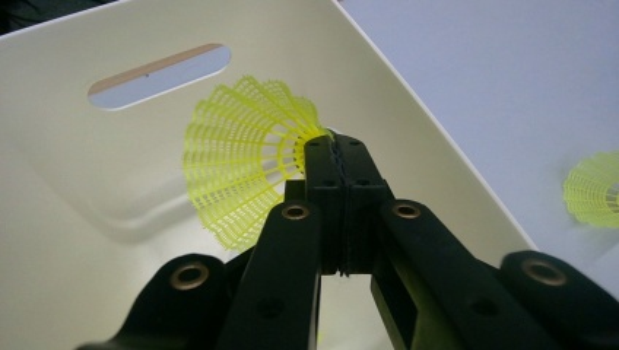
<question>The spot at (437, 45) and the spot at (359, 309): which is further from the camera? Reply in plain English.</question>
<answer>The spot at (437, 45) is more distant.</answer>
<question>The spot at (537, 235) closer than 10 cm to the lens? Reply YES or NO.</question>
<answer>NO</answer>
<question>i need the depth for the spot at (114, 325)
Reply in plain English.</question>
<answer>Approximately 21.7 cm.</answer>
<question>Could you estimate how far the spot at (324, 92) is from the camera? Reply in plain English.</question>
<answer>Roughly 20.7 cm.</answer>
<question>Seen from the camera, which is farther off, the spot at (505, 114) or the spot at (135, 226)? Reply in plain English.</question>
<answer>I'd go with the spot at (505, 114).</answer>
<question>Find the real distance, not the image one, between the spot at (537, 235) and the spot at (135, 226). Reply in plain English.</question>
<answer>Estimated: 33.7 cm.</answer>
